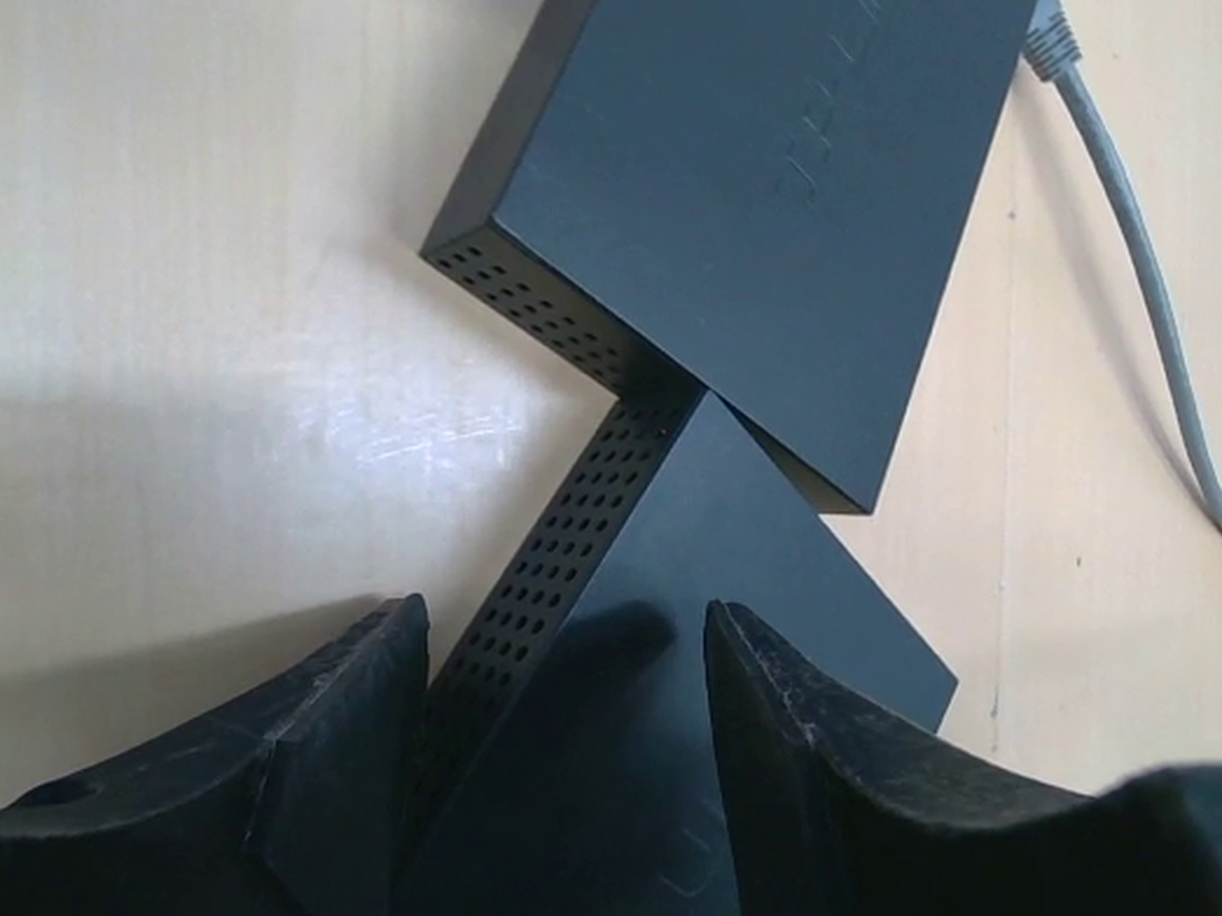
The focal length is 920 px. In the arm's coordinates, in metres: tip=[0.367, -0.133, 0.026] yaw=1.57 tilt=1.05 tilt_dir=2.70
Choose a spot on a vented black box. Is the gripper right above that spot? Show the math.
Vented black box: at (718, 183)
Going straight down, the gripper lands at: (566, 617)
Gap right in the image ≈ 0.024 m
Gap up in the image ≈ 0.072 m
Image right, in the arm's axes = (cos(yaw), sin(yaw)) = (cos(1.57), sin(1.57)) = (0.001, 1.000)
Image up, in the arm's axes = (-sin(yaw), cos(yaw)) = (-1.000, 0.001)
Move = gap right · image right + gap up · image up = 0.024 · (0.001, 1.000) + 0.072 · (-1.000, 0.001) = (-0.072, 0.024) m
New position = tip + move = (0.367, -0.133) + (-0.072, 0.024) = (0.295, -0.109) m
Length of the move = √((-0.072)² + 0.024²) = 0.076 m
Lined up (within 0.02 m)? 0.076 ≥ 0.02, so no
